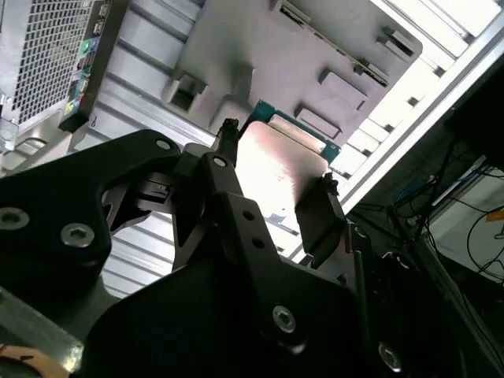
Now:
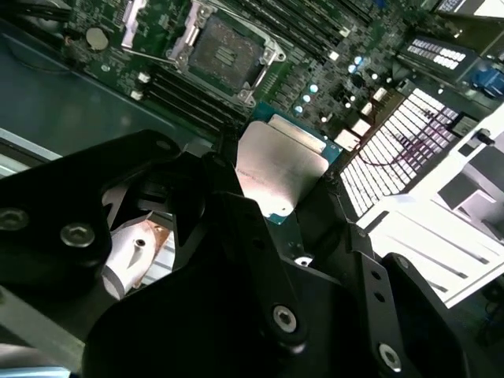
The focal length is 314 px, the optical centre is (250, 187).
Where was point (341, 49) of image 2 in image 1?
out of view
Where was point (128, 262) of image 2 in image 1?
out of view
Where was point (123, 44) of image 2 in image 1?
out of view
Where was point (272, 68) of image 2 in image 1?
out of view
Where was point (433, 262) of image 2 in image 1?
hidden
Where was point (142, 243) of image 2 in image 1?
out of view
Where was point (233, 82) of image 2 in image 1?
out of view
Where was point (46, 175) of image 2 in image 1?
on the gripper
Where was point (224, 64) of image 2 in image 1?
out of view
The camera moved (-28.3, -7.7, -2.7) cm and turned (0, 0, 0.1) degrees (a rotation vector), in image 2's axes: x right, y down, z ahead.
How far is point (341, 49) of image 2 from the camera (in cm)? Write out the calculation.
Same point in image 1: out of view, so can't triangulate
Depth ≈ 28.9 cm
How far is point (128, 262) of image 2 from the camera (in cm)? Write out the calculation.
Same point in image 1: out of view, so can't triangulate
Depth ≈ 40.5 cm
